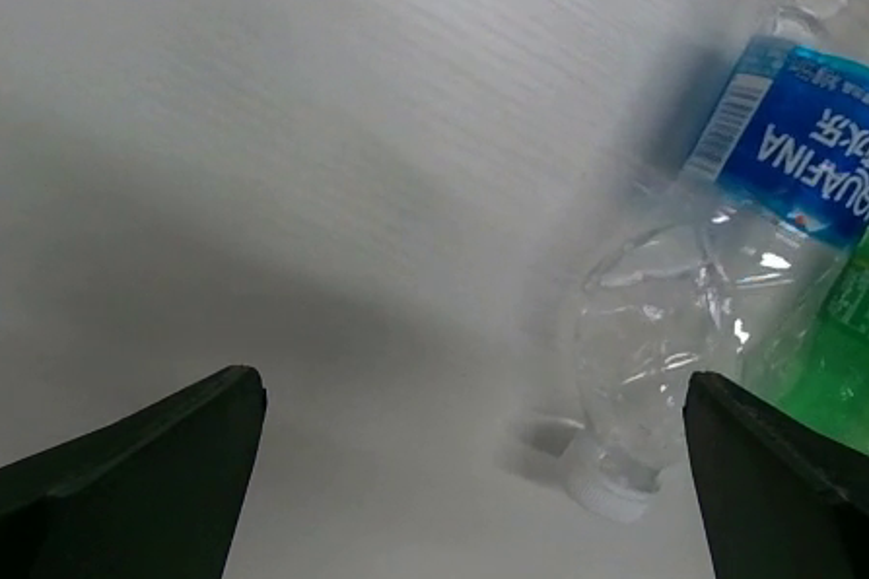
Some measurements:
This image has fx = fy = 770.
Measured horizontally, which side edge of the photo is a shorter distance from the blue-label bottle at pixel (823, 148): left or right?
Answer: right
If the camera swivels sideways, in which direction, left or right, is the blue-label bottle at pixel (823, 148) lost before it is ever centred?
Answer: left
